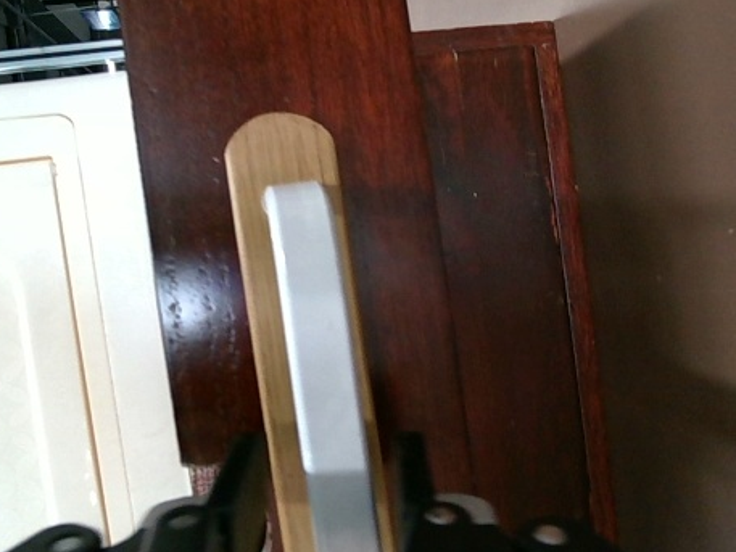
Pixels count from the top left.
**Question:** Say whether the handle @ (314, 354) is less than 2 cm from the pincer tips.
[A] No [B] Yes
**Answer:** [A] No

